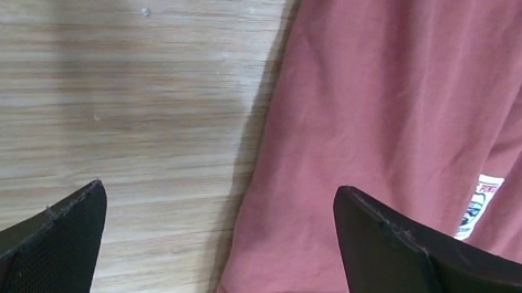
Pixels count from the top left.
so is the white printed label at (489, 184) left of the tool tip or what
no
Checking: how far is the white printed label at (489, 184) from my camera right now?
0.240m
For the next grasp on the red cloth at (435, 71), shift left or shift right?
right
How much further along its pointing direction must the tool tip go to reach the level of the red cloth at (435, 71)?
0.074m
